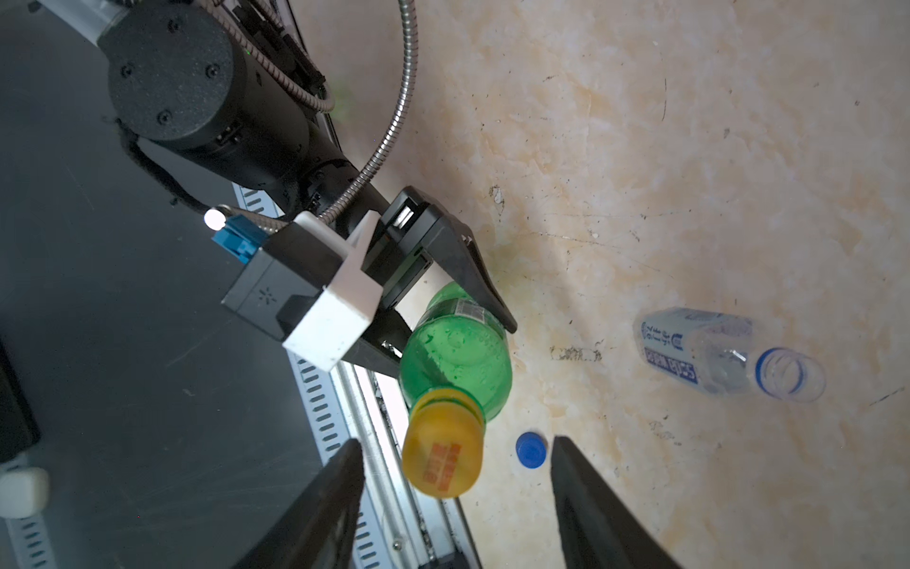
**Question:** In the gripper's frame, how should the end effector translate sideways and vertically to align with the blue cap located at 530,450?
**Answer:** right 0.077 m, down 0.223 m

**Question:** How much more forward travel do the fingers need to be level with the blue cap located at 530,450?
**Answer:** 0.172 m

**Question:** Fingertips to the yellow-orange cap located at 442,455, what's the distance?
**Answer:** 0.022 m

